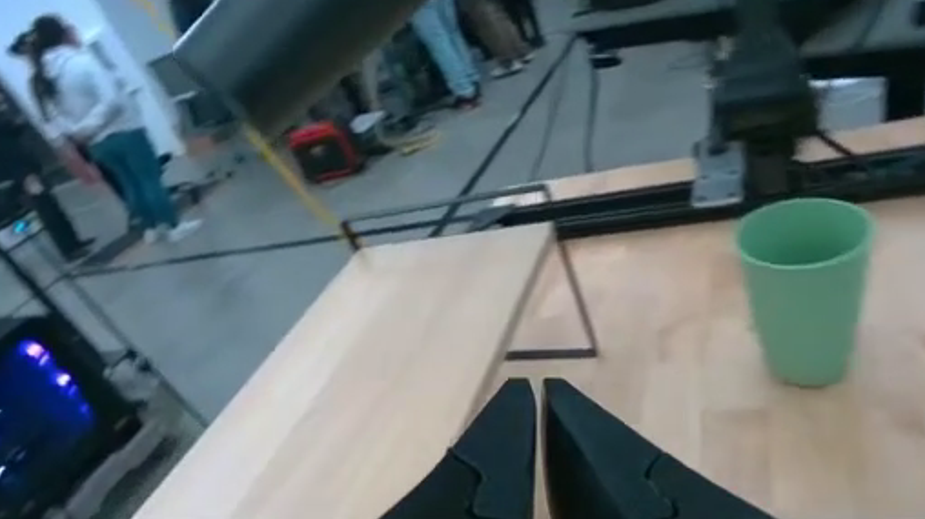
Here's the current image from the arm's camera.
- forward reach from the jaw tips to the green cup located at (803, 237) (mm): 325
- the green cup located at (803, 237) left or right of hand: right
